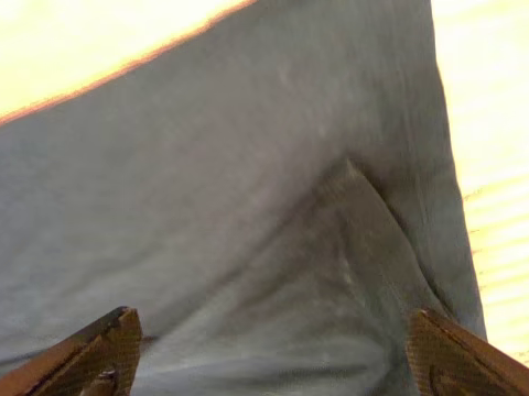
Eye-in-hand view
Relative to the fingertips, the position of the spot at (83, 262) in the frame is higher.
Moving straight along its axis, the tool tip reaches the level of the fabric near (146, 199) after 5.3 in.
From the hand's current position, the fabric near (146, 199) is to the left.
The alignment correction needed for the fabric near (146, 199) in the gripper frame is 3.2 in to the left and 1.0 in down.
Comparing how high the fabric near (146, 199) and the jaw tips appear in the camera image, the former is higher.
